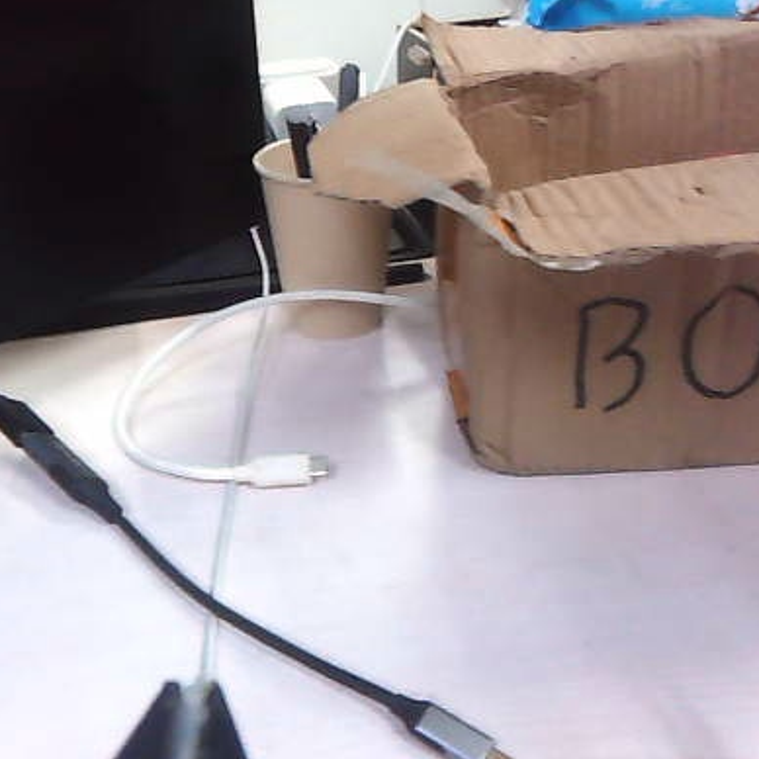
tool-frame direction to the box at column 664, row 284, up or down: down
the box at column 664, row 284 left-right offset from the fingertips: right: 146 mm
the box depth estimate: 326 mm
